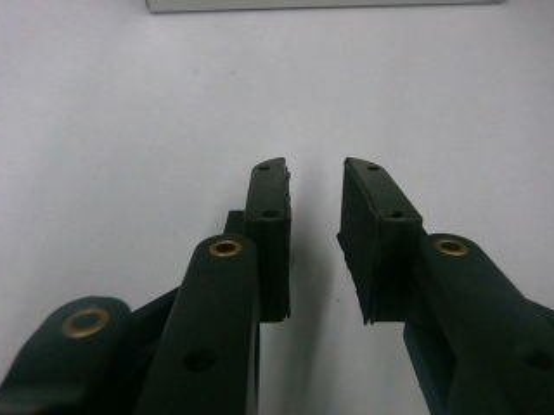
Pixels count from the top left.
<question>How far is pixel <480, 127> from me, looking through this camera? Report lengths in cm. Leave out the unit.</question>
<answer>14.3</answer>
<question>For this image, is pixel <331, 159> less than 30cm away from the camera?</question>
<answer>Yes</answer>
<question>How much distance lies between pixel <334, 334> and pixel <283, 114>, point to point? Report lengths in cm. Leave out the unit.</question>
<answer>7.7</answer>
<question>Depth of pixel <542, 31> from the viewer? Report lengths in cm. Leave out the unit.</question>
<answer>16.6</answer>
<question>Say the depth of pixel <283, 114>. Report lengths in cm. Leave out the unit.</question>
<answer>13.6</answer>
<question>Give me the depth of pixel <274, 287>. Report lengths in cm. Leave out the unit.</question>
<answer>8.1</answer>
